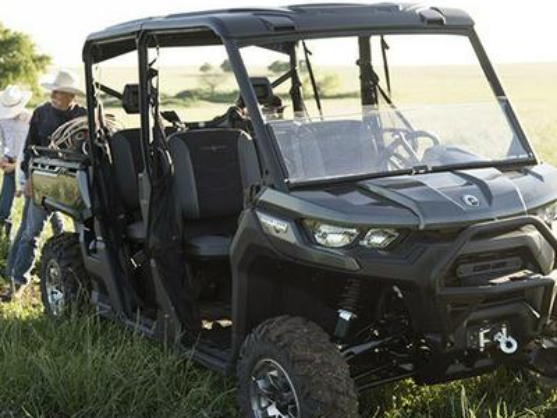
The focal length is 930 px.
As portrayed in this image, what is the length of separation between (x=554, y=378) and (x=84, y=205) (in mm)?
3041

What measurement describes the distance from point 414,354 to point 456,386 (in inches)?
27.4

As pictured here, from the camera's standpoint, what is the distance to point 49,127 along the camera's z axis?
782 centimetres

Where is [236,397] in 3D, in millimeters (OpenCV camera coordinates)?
(-219, 973, 4772)

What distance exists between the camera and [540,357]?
454 centimetres

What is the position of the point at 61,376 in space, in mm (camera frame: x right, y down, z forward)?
(-1135, 881, 4792)

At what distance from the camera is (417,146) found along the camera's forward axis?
15.0 ft

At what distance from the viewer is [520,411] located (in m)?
4.50

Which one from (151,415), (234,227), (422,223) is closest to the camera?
(422,223)

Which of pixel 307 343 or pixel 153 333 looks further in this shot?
pixel 153 333

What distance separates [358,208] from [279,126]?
62cm

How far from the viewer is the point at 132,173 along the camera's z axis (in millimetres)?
5882

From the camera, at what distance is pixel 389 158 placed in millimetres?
4429

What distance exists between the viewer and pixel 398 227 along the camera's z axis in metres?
3.83

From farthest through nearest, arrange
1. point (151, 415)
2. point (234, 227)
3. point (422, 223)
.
point (234, 227) → point (151, 415) → point (422, 223)

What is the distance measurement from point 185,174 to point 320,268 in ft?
5.29

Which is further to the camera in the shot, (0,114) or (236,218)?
(0,114)

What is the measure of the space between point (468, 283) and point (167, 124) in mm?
3109

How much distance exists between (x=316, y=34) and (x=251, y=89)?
430mm

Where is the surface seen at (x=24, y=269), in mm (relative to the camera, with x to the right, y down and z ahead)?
(-2185, 521, 7848)

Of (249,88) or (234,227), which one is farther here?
(234,227)

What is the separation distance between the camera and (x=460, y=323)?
396 centimetres

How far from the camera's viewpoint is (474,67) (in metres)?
5.00
